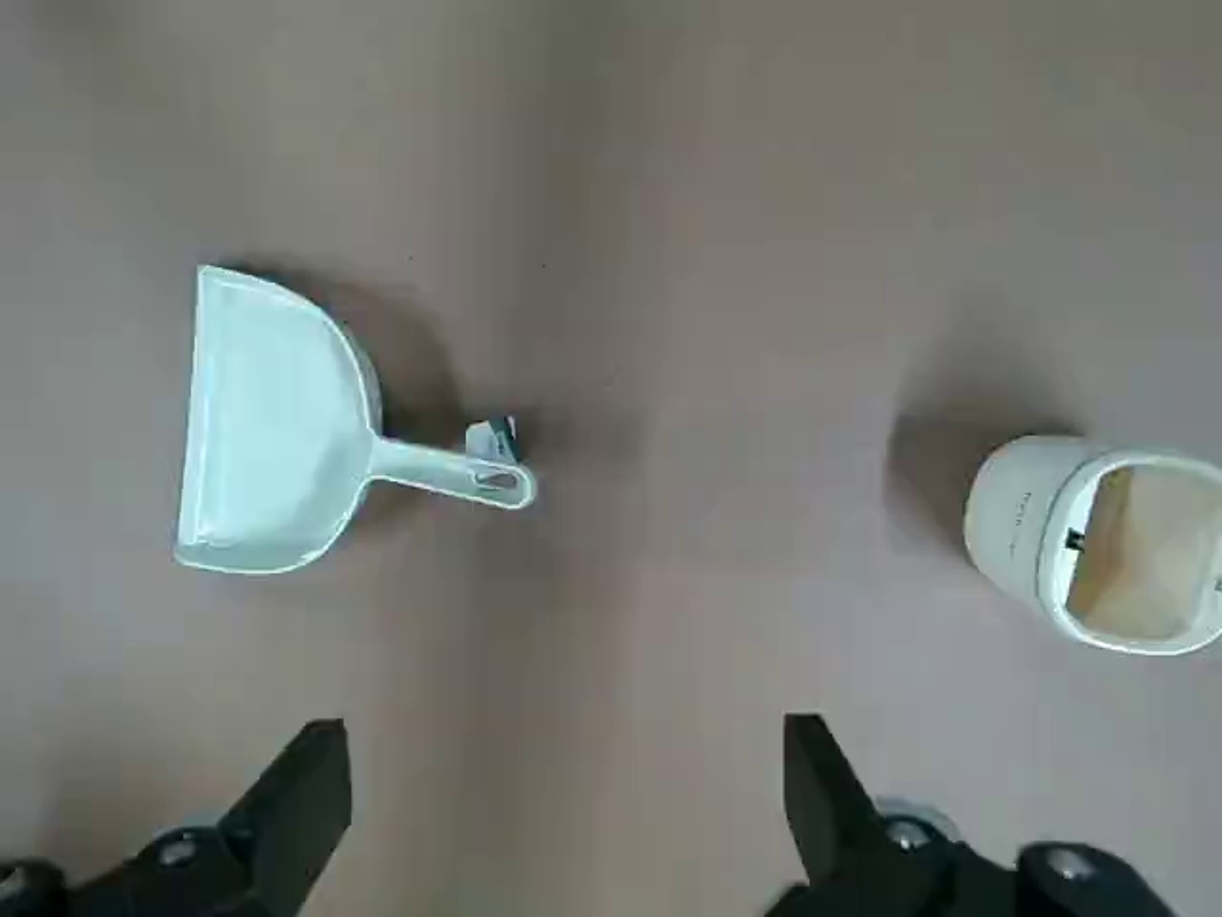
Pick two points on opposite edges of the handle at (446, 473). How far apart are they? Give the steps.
Physical size ~ 12.0 cm
Opposite edges: (371, 457), (535, 492)
Size in the image = sqrt((535 - 371)**2 + (492 - 457)**2) = 168 px
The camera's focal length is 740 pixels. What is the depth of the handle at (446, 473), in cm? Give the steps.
Depth = focal length * physical size / size in the image = 740 * 12.0 / 168 = 52.9 cm
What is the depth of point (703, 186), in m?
0.553
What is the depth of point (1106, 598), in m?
0.539
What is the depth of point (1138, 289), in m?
0.561
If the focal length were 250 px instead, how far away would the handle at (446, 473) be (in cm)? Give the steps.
Depth = focal length * physical size / size in the image = 250 * 12.0 / 168 = 17.9 cm
